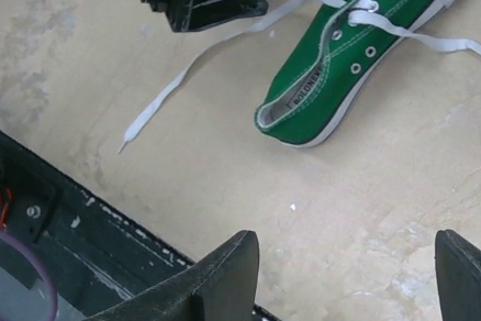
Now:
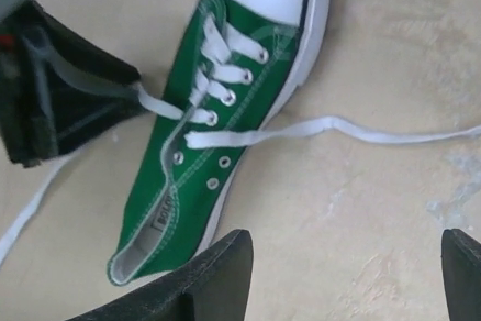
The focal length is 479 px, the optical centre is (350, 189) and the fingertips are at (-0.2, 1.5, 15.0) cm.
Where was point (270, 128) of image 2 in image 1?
[416, 32]
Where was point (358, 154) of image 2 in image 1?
out of view
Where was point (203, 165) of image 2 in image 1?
[356, 43]
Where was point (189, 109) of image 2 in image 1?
out of view
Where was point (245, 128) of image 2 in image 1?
[397, 23]
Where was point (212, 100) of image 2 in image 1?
out of view
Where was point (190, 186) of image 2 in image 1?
[341, 60]
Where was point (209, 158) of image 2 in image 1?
[362, 39]
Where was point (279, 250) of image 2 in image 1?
[391, 149]
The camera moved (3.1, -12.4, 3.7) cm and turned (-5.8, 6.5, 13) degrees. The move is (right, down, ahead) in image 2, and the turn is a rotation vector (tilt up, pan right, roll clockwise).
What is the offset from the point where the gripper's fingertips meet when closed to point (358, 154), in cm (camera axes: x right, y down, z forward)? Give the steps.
Same point in image 1: out of view, so can't triangulate
Depth ≈ 34.8 cm
Right of the camera = (x − centre x) × depth / focal length = (358 − 350) × 34.8 / 479 = 0.6 cm
Down from the camera = (y − centre y) × depth / focal length = (154 − 189) × 34.8 / 479 = -2.5 cm
Offset = (right, down, depth) − fingertips = (0.6, -2.5, 34.8) − (-0.2, 1.5, 15.0) = (0.8, -4.0, 19.8) cm
Between the fingers? no
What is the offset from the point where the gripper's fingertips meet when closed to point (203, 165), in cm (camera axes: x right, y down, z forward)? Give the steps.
Same point in image 1: (356, 43)
Lens distortion: small
With the camera's turn undone = (356, 43) rotated by (5.8, -6.5, -13) degrees = (261, -4)
Shift in y = -4 − 165 = -169 px
Pixels from centre = -4 − 189 = -193 px
Depth = (focal length × move down − pixels from centre × move ahead) / shift = (479 × (-12.4) − (-193) × 3.7) / (-169) = (-5939.6 − (-714.1)) / (-169) = -5225.5 / (-169) = 30.9 cm
Right of the camera = (x − centre x) × depth / focal length = (203 − 350) × 30.9 / 479 = -9.5 cm
Down from the camera = (y − centre y) × depth / focal length = (165 − 189) × 30.9 / 479 = -1.5 cm
Offset = (right, down, depth) − fingertips = (-9.5, -1.5, 30.9) − (-0.2, 1.5, 15.0) = (-9.3, -3.0, 15.9) cm
Between the fingers? no
